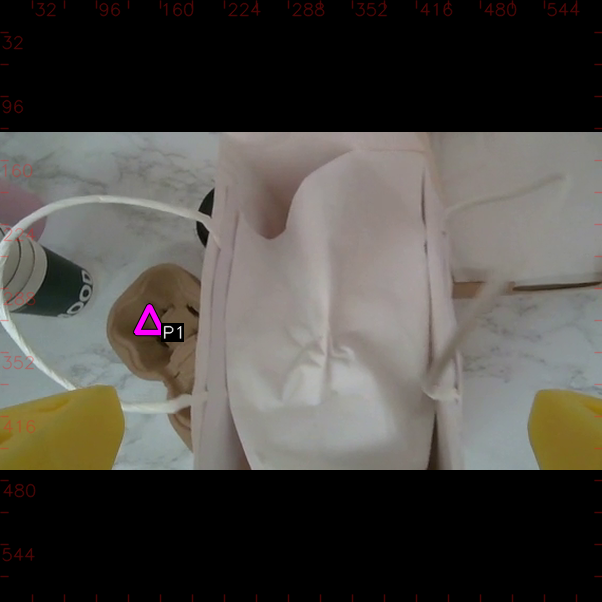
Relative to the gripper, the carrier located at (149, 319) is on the left.
